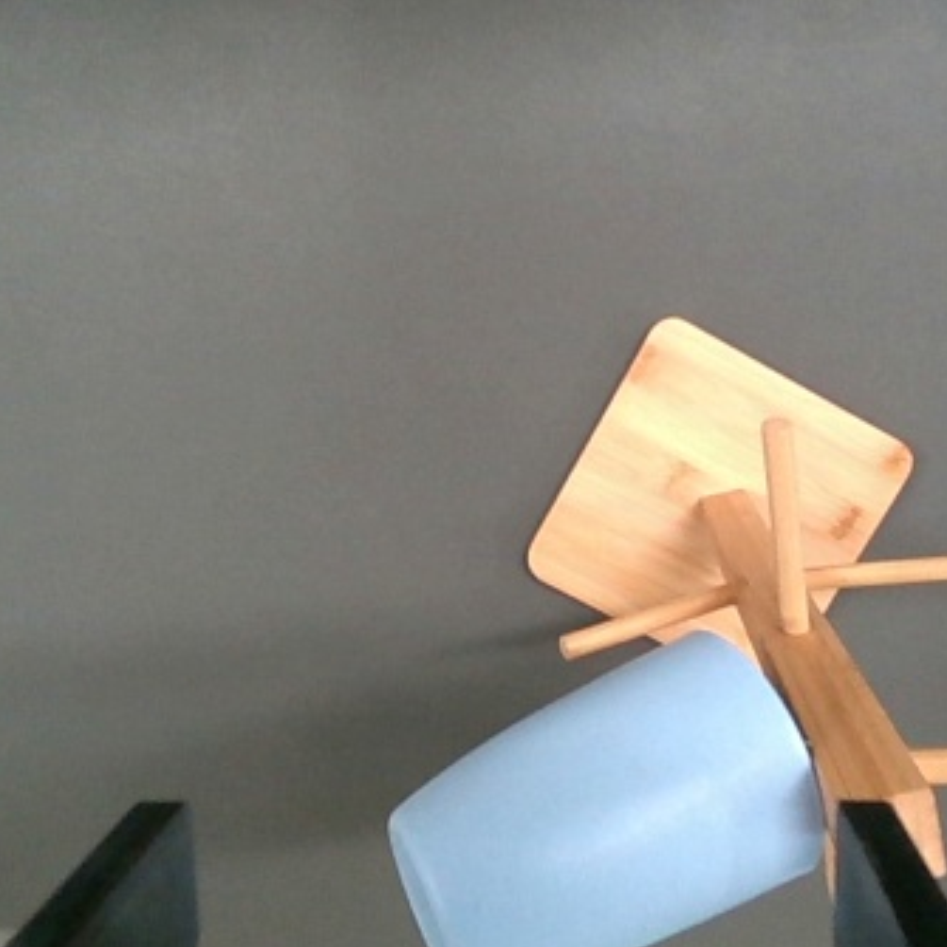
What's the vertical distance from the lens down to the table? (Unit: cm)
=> 59.3
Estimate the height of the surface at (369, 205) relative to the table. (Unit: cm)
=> 0.0
